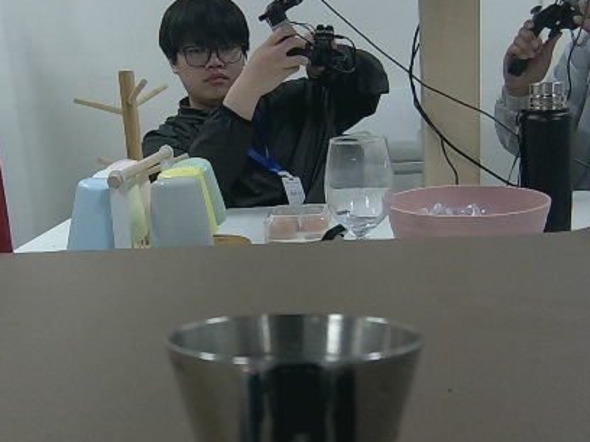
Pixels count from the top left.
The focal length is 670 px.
<question>Can you tell how far the spot at pixel (538, 393) is from the camera? I need it in metres. Return JSON.</question>
<answer>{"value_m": 0.36}</answer>
<question>How far into the scene is the spot at pixel (288, 65), counting from the camera? I need it in metres. Return JSON.</question>
<answer>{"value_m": 1.24}</answer>
<question>is the camera less than 1 m away from the spot at pixel (35, 23)
Return JSON.</question>
<answer>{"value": false}</answer>
<question>What depth does the camera see the spot at pixel (372, 278) at? I need it in metres. Return JSON.</question>
<answer>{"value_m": 0.56}</answer>
<question>What distance separates the spot at pixel (576, 87) from the camera? I need it in metres. Return JSON.</question>
<answer>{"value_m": 1.56}</answer>
<question>depth of the spot at pixel (236, 13)
I need it in metres. Return JSON.</question>
<answer>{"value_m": 1.52}</answer>
<question>Estimate depth: the spot at pixel (584, 65). I need it in metres. Return JSON.</question>
<answer>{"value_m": 1.54}</answer>
